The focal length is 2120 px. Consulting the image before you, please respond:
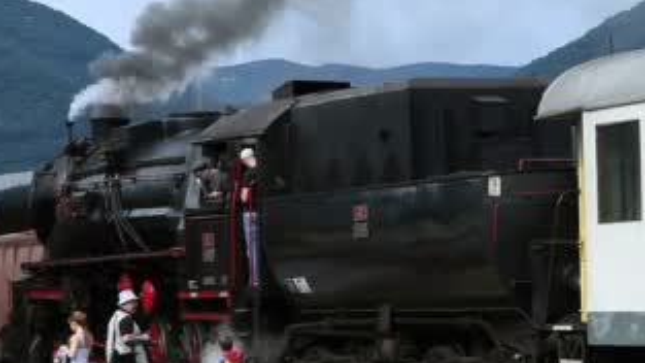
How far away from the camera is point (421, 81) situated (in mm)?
22200

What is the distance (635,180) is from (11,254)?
22227mm

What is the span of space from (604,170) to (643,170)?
0.65 m

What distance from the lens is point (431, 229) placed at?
68.6 ft

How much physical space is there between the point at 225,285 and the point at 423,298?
3.89 meters

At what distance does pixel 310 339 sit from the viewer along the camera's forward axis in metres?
24.0

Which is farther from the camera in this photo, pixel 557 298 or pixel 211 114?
pixel 211 114

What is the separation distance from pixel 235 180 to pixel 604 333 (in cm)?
677

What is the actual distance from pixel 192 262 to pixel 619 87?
826 cm

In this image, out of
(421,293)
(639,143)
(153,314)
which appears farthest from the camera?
(153,314)

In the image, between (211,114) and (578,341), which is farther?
(211,114)

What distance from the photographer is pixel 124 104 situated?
117 ft

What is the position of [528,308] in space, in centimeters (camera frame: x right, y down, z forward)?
(195, 120, 2015)

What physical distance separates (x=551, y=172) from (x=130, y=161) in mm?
9334

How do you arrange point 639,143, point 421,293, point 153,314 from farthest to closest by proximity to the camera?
point 153,314 → point 421,293 → point 639,143

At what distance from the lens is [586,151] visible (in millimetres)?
18882

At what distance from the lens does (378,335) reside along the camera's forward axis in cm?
2245

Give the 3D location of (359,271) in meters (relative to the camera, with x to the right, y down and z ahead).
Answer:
(0.39, 0.94, 22.34)

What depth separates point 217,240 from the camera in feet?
81.6

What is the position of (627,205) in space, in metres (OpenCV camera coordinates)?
(2.64, 0.20, 18.41)

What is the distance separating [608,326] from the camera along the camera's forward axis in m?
18.6

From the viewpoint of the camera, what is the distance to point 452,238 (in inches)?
811

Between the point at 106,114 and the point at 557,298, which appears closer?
the point at 557,298
